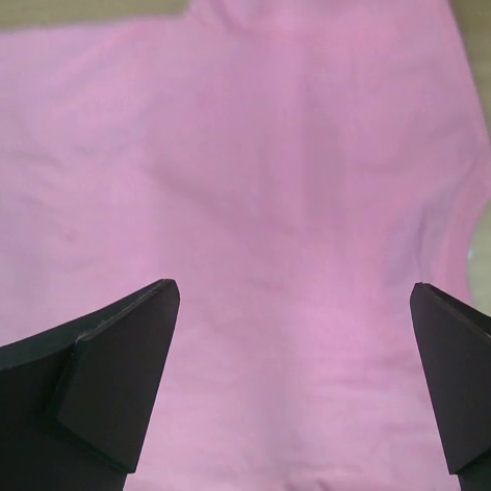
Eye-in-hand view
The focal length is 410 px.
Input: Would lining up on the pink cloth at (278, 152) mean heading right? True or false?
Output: False.
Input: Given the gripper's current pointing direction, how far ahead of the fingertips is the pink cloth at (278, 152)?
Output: Roughly 19.3 cm.
